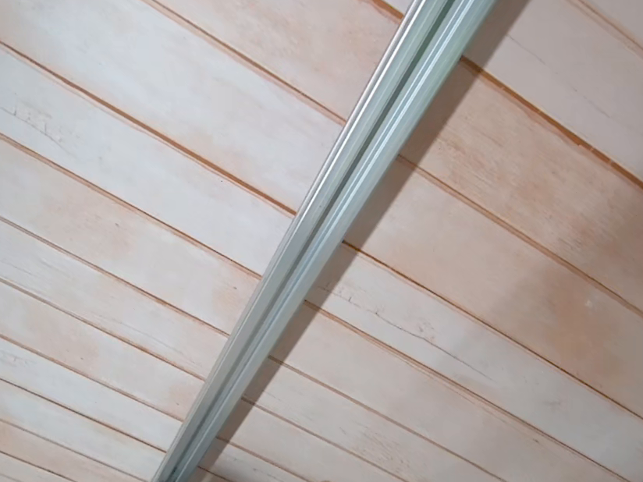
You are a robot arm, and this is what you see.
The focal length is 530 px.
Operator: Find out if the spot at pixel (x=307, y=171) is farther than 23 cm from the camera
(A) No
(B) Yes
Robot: (B)
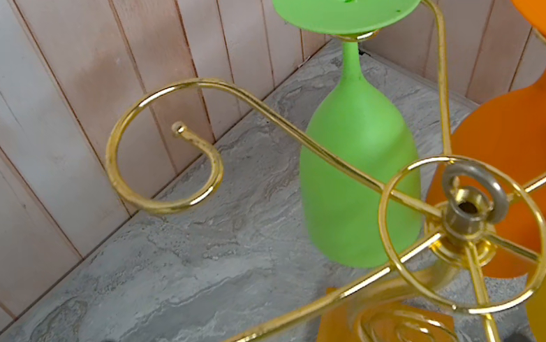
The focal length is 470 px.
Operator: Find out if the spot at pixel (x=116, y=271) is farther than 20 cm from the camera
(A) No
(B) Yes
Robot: (B)
